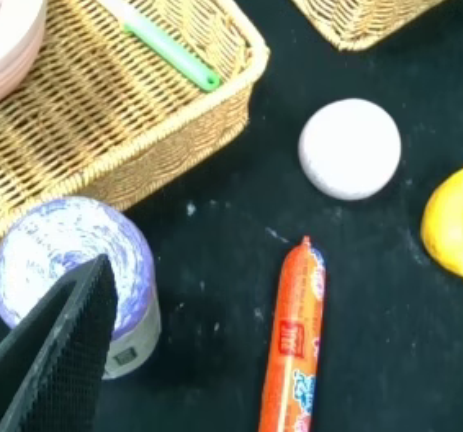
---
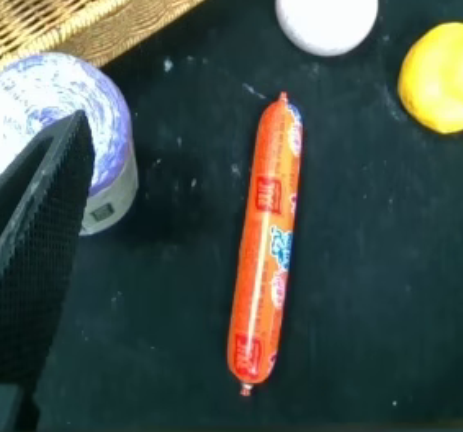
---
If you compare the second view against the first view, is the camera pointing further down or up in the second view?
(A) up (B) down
(B) down
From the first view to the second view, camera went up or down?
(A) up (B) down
(B) down
